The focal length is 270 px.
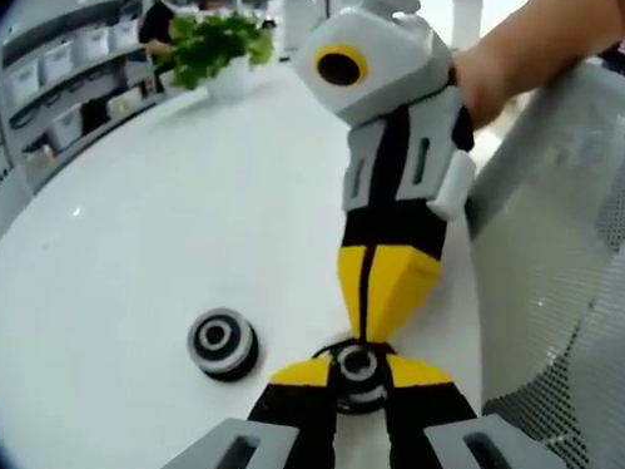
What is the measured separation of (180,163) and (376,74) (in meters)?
0.364

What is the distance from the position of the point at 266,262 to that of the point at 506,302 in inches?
7.86

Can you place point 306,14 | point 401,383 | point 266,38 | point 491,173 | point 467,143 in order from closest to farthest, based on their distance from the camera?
point 401,383 → point 467,143 → point 491,173 → point 266,38 → point 306,14

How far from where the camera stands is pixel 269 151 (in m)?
0.363

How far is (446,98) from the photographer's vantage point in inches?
4.25

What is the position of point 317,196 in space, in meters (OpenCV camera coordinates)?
(0.005, -0.038, 0.265)

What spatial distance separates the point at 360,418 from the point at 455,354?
0.224 feet

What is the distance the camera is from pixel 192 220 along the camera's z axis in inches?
10.21

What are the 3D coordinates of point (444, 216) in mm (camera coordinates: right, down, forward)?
(57, -8, 105)

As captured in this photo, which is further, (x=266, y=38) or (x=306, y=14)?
(x=306, y=14)

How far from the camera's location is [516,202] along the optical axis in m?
0.190

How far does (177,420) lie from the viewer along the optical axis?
0.381 ft

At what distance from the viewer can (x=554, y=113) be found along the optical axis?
0.140 metres

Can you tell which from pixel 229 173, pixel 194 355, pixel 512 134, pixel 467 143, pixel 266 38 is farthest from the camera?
pixel 266 38

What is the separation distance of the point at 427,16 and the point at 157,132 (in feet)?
15.813

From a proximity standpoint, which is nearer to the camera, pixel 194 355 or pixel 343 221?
pixel 194 355

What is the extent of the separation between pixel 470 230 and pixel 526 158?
0.315 ft

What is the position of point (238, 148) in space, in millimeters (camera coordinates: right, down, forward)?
(-117, -130, 386)

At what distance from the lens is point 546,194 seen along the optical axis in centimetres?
15.8

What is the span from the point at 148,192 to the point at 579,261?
0.484 m

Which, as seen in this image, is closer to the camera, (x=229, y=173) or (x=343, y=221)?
(x=343, y=221)

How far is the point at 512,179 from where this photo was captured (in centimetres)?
19.5

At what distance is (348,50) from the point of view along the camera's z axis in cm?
10.6
